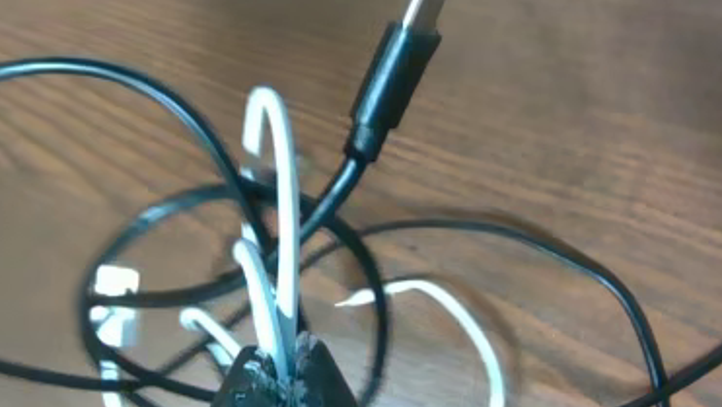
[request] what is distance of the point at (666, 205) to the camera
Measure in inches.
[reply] 11.2 in.
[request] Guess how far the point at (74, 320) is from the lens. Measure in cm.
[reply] It's roughly 34.9 cm from the lens.
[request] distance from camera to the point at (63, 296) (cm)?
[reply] 35.5 cm.
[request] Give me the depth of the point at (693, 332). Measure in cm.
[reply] Looks like 27.2 cm.
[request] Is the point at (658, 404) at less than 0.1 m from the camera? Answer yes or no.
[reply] no
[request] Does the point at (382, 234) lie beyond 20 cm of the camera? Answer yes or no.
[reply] yes
